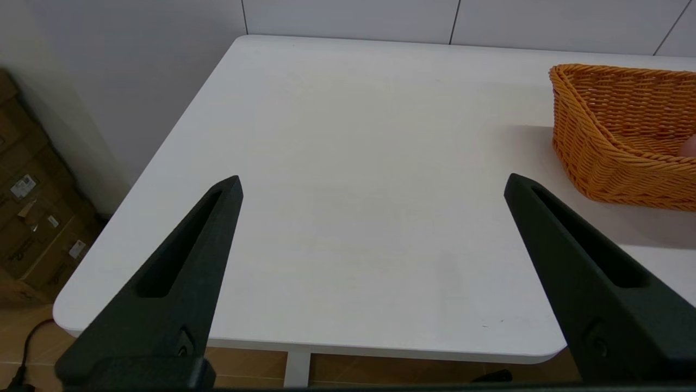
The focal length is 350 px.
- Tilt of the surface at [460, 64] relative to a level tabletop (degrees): 0
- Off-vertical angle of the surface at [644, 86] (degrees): 13
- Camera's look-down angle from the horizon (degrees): 45
